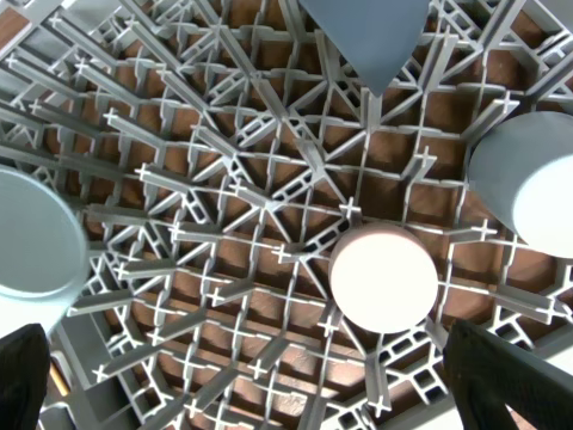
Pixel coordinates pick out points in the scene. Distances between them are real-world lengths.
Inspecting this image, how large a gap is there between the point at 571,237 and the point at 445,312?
0.118 meters

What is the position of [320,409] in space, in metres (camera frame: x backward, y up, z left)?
(-0.299, -0.148, -0.025)

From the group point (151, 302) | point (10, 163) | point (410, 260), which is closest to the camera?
point (410, 260)

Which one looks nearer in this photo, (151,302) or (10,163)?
(151,302)

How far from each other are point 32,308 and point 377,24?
213 millimetres

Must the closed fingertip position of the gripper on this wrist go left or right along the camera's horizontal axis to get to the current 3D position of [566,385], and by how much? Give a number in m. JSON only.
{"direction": "right", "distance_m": 0.055}

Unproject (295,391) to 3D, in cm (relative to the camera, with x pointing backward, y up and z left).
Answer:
(-31.7, -14.3, -0.7)

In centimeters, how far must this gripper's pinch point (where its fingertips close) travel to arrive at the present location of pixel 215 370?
27.0

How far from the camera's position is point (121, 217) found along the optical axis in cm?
31.5

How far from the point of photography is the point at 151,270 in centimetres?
31.2

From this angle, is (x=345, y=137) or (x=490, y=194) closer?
(x=490, y=194)

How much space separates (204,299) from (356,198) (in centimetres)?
15.6

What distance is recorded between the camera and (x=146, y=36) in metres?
0.309

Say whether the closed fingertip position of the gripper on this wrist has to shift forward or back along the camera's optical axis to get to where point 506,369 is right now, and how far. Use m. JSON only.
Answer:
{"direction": "back", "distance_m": 0.018}

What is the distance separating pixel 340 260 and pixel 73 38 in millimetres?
312

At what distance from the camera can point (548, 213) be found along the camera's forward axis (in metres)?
0.212

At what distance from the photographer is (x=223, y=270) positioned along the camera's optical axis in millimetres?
345

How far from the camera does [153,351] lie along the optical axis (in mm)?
327

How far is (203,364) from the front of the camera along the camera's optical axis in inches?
12.87

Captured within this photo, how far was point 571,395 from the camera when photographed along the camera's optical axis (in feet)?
0.215

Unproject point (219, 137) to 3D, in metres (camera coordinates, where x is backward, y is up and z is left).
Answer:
(-0.326, 0.065, 0.058)

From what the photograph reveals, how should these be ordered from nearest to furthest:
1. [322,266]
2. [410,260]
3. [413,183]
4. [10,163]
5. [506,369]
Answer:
[506,369]
[410,260]
[413,183]
[322,266]
[10,163]

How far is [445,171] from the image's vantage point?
31.6cm

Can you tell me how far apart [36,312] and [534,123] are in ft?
0.989

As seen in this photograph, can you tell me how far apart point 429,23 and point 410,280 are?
0.726 ft

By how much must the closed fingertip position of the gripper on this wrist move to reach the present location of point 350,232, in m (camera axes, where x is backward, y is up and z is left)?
(-0.193, 0.022, -0.055)

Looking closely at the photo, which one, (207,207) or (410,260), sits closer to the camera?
(410,260)
